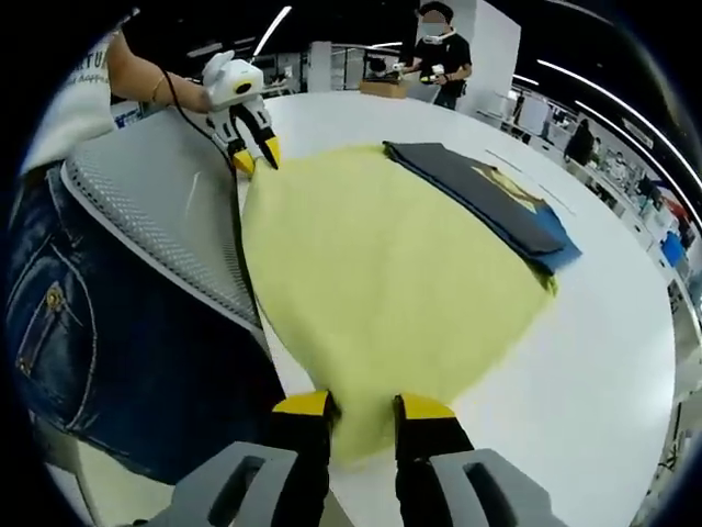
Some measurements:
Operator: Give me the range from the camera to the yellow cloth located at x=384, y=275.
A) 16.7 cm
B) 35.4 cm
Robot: A
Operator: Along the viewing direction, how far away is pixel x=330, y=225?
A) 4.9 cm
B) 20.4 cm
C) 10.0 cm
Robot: B
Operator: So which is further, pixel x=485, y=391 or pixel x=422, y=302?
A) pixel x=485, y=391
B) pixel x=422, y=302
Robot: B
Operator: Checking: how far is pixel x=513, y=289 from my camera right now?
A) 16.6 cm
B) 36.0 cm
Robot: A
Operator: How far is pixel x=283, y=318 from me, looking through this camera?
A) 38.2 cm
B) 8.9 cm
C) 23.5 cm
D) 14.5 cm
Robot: D
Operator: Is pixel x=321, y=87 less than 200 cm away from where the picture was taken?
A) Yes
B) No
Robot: B
